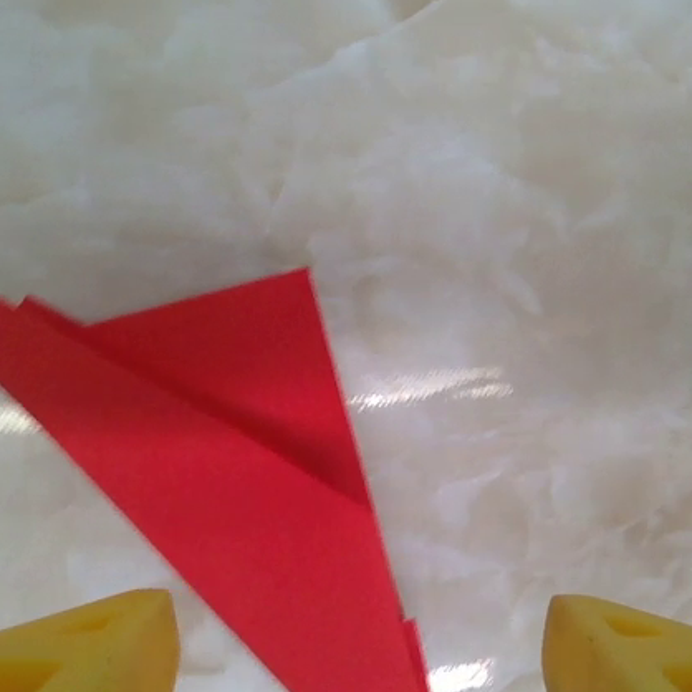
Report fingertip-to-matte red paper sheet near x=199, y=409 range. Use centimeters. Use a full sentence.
From the end effector fingertips to the matte red paper sheet near x=199, y=409 it is 8.8 cm.
